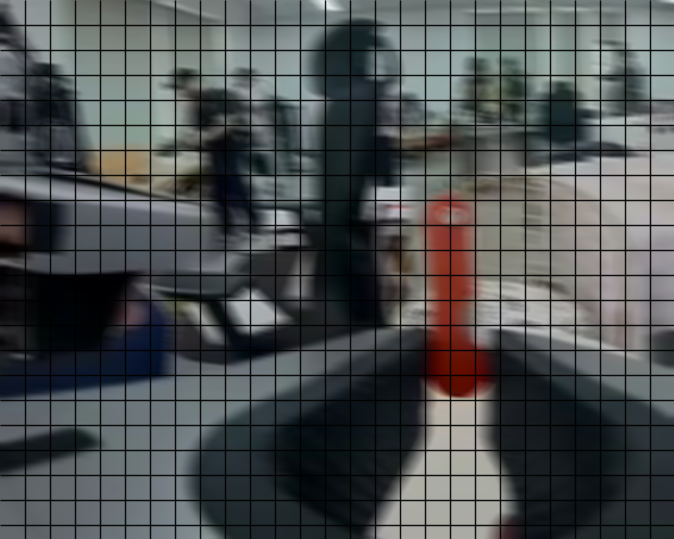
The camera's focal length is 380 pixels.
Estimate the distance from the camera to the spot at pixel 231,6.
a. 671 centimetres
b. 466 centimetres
b. 466 centimetres
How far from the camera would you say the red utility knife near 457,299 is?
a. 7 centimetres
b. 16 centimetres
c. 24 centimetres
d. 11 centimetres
d. 11 centimetres
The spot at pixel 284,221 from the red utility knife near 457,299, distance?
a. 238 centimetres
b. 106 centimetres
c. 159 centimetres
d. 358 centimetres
c. 159 centimetres
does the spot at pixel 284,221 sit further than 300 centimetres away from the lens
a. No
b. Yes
a. No
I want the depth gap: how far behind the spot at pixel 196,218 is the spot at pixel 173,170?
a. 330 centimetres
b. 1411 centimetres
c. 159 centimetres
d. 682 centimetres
a. 330 centimetres
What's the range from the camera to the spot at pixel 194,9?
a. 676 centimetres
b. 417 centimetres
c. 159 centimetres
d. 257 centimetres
b. 417 centimetres
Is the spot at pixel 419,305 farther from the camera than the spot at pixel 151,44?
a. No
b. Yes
a. No
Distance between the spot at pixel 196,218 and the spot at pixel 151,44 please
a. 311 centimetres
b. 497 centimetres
b. 497 centimetres
